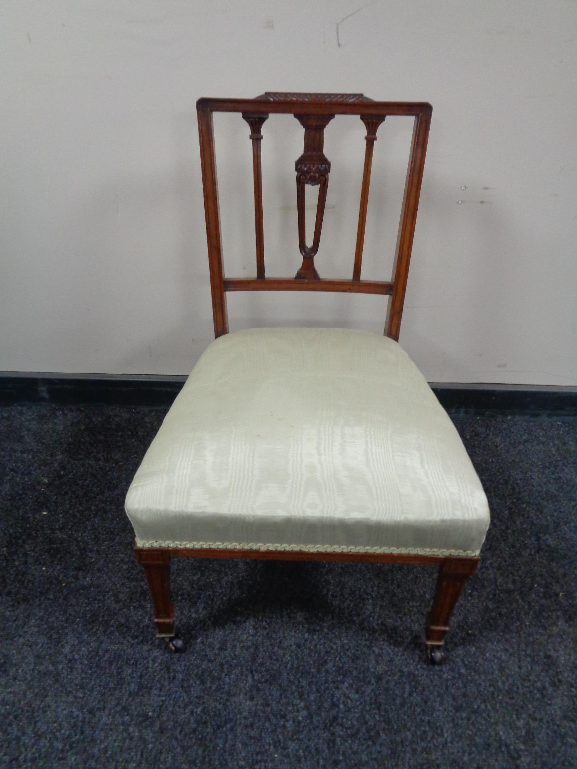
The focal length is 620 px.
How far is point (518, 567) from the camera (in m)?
1.205
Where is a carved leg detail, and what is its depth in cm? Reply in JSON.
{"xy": [446, 602], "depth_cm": 94.5}
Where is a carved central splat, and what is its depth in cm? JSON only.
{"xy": [311, 176], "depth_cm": 106.6}
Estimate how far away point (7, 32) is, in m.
1.206
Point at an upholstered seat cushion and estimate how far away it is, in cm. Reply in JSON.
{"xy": [307, 451], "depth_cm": 86.1}
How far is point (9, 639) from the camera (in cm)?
105.6
